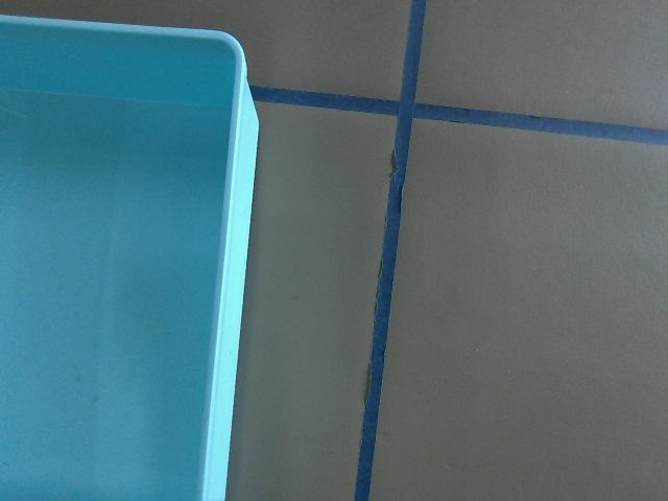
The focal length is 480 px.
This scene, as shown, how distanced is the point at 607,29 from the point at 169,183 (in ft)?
1.065

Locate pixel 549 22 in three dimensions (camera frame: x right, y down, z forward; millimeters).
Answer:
(150, -158, 337)

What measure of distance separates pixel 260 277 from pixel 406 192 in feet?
0.388

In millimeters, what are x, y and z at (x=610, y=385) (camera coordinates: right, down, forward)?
(193, 96, 339)

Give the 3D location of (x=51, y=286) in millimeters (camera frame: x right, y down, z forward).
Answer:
(-199, 26, 338)

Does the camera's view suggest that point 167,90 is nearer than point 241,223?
No

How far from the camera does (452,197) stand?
1.109 ft

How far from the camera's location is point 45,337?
1.109ft

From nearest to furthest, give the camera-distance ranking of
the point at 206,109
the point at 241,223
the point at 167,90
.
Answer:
1. the point at 241,223
2. the point at 167,90
3. the point at 206,109

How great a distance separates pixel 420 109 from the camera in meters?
0.338

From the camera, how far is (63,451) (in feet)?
1.112

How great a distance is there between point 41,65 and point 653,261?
422 mm

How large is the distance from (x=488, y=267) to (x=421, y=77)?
5.56 inches

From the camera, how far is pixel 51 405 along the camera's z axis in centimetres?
33.9

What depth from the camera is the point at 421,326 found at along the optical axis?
0.339 metres

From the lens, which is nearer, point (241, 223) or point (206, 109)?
point (241, 223)

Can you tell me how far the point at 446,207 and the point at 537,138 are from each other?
0.079m

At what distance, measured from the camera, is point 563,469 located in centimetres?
33.9

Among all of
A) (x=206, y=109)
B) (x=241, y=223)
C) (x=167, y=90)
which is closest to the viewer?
(x=241, y=223)

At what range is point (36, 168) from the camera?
33.7 centimetres

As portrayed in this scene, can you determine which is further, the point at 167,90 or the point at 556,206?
the point at 556,206

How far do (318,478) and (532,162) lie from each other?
26.8cm

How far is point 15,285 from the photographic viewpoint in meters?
0.338
